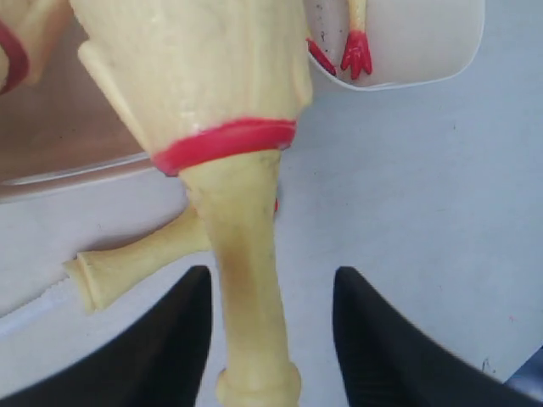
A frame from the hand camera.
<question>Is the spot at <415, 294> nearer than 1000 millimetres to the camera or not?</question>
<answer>yes</answer>
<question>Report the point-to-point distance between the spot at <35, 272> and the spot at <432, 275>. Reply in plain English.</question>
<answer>~424 millimetres</answer>
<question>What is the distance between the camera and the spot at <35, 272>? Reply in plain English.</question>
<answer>The depth is 277 millimetres.</answer>
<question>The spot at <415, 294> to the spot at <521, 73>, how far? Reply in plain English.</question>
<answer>approx 350 millimetres</answer>
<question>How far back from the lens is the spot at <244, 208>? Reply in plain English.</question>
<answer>Somewhere near 144 millimetres.</answer>
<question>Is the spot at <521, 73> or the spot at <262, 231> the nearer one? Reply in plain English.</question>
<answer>The spot at <262, 231> is nearer.</answer>
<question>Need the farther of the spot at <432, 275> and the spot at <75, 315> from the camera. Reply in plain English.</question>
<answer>the spot at <432, 275></answer>
